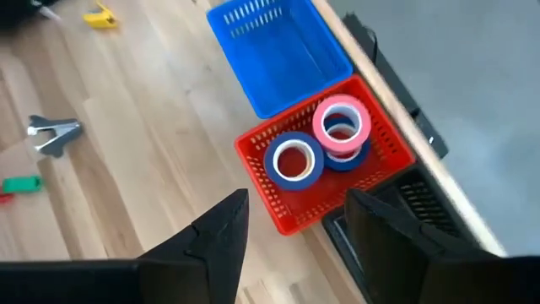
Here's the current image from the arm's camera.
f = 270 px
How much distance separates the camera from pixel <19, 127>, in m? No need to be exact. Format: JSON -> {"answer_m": 0.38}
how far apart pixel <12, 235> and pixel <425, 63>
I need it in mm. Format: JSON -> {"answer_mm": 1449}
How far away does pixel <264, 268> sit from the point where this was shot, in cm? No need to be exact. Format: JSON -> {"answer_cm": 32}
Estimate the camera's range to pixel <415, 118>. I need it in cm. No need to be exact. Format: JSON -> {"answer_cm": 70}
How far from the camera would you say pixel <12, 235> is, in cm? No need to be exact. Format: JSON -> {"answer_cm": 35}
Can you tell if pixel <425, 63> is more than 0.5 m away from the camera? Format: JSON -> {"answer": true}
